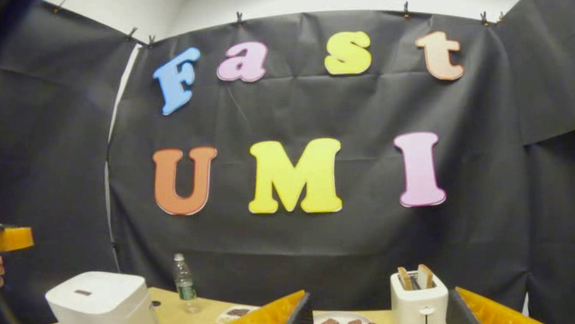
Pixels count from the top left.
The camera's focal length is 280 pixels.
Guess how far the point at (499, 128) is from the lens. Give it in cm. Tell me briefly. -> Estimated at 82.6 cm.
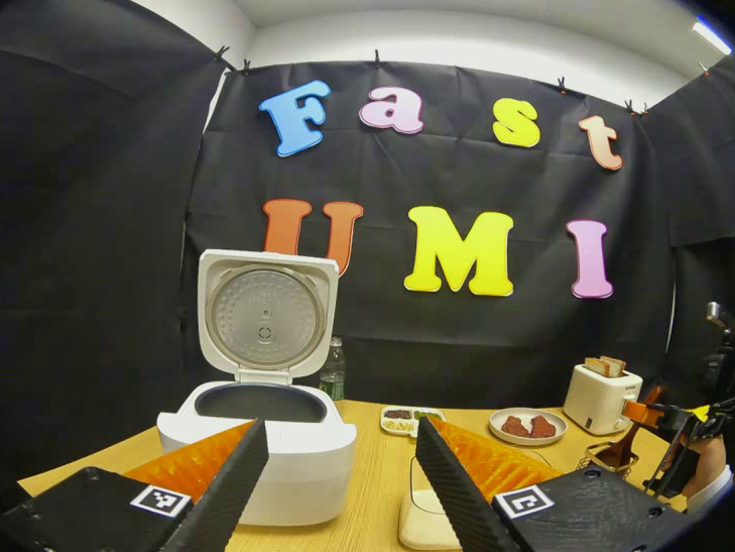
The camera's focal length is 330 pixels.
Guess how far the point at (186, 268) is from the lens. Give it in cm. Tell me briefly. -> Estimated at 90.3 cm.
